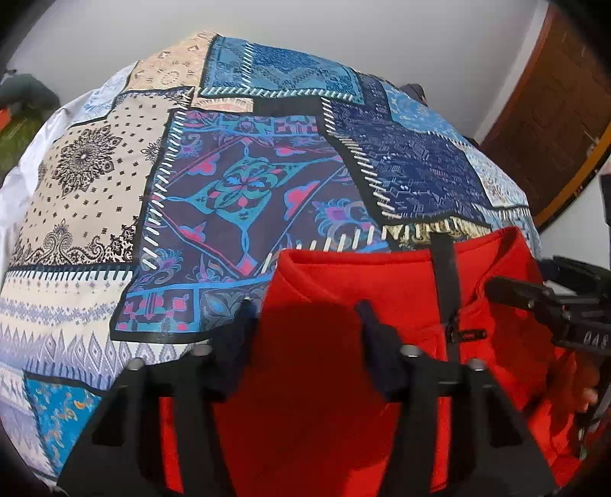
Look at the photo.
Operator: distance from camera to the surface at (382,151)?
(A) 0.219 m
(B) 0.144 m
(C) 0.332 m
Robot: (A) 0.219 m
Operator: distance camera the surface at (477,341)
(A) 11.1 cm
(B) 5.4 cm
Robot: (A) 11.1 cm
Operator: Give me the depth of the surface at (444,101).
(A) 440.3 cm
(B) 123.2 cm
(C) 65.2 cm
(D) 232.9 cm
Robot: (B) 123.2 cm
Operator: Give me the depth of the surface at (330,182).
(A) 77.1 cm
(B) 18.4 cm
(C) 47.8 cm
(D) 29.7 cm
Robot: (B) 18.4 cm
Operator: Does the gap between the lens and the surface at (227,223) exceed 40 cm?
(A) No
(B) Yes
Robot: (A) No
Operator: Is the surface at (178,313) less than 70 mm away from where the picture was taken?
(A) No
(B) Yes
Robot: (A) No
